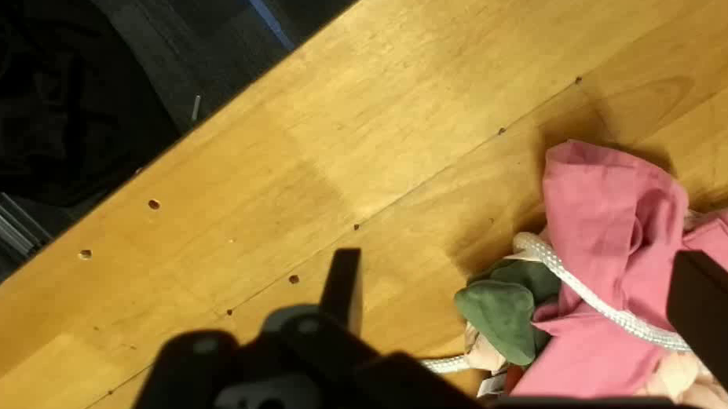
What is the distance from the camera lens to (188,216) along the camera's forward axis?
19.58 inches

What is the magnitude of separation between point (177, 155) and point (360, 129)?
14.7 cm

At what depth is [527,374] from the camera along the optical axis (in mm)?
492

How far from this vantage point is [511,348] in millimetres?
470

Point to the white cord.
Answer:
(587, 296)

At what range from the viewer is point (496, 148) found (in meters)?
0.453

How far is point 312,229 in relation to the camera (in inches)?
19.52

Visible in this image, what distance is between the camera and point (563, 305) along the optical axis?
44.9 cm

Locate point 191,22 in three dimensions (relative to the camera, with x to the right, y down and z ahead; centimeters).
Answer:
(-42.0, -44.7, 143.6)

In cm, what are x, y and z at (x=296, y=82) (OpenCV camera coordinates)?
(-5.0, -9.2, 43.5)

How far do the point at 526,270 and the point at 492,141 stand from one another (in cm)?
10.9

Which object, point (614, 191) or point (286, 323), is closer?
point (286, 323)

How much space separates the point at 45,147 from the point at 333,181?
1298 millimetres

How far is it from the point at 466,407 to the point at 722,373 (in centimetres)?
8.2

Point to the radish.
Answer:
(502, 313)

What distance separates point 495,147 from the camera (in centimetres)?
45.2

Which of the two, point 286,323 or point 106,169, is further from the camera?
point 106,169

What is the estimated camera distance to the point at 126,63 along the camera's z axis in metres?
1.476

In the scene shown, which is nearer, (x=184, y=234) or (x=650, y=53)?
(x=650, y=53)
